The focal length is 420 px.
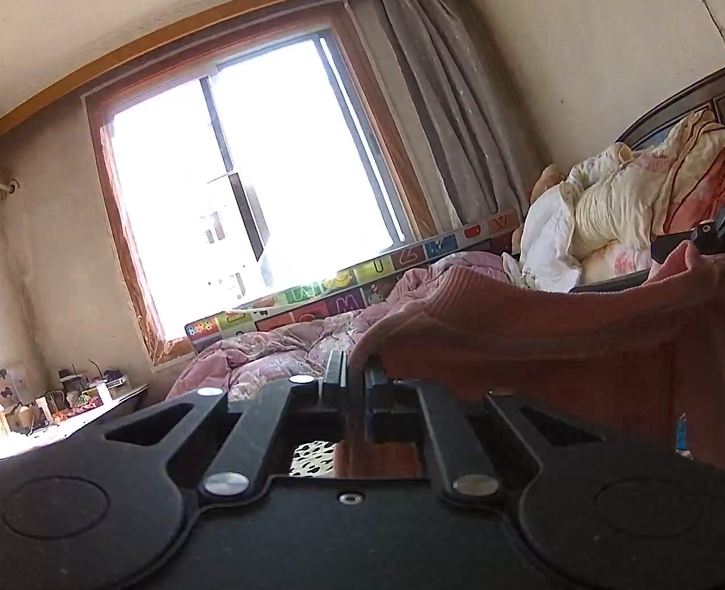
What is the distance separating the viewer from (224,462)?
0.07 meters

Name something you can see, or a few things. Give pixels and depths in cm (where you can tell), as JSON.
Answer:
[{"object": "crumpled pink quilt", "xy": [288, 351], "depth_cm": 173.7}, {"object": "letter-print mat", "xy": [350, 289], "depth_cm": 196.0}, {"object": "pink ribbed garment", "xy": [549, 346], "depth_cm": 14.9}, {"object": "cluttered desk", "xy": [38, 408], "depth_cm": 149.4}, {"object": "window", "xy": [248, 192]}]

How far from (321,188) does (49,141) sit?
1.65 metres

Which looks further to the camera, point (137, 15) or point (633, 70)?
point (137, 15)

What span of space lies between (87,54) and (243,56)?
90.4cm

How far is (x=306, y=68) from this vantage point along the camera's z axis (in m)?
2.05

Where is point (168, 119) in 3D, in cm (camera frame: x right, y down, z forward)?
(-105.4, -93.5, 197.7)

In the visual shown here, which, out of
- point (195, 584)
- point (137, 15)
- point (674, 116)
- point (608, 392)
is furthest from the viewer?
point (137, 15)

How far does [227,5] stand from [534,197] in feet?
6.02

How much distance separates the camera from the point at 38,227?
1837 millimetres

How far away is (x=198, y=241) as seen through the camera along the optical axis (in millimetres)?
2004

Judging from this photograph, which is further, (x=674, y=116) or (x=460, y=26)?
(x=460, y=26)

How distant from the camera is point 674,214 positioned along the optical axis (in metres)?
0.72

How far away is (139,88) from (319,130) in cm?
106.0

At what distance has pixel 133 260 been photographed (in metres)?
1.90

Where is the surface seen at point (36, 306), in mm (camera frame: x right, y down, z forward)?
(-1814, 103, 1847)

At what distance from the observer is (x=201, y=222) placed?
2006 millimetres

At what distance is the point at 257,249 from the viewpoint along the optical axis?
2.03m
